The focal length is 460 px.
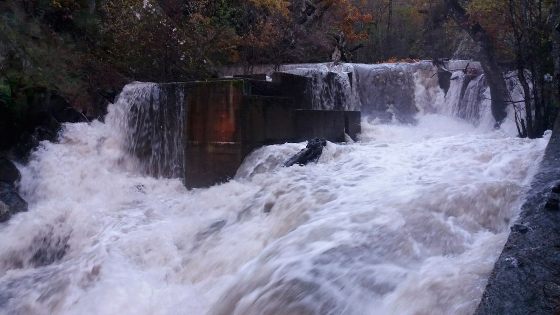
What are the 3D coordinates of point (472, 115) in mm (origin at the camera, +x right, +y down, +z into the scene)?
(5828, -1257, 13820)

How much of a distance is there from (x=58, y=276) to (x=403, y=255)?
3941mm

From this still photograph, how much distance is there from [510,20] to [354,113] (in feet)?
12.1

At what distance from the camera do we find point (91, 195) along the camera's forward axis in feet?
27.7

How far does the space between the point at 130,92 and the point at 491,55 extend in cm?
897

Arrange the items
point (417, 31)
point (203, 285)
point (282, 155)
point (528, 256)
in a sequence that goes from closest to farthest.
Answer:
1. point (528, 256)
2. point (203, 285)
3. point (282, 155)
4. point (417, 31)

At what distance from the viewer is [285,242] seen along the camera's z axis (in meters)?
4.44

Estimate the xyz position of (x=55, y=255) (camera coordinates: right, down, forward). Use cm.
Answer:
(-302, 133, 614)

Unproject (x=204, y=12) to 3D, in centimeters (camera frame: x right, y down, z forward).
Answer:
(-279, -538, 1692)

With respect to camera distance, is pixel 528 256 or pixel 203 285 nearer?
pixel 528 256

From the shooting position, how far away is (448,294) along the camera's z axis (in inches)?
121

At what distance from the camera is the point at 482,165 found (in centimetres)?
586

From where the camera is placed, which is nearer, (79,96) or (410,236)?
(410,236)

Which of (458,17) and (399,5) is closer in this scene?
(458,17)

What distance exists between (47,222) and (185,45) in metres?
7.33

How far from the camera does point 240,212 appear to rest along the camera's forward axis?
630 cm

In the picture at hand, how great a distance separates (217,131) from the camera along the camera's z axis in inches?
329

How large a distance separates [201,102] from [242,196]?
2.42 meters

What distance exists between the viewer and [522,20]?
806 cm

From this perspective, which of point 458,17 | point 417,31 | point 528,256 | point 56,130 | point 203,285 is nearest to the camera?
point 528,256

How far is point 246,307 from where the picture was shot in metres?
3.52

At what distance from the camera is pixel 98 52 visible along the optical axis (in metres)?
13.0

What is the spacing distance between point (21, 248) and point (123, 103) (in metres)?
4.30
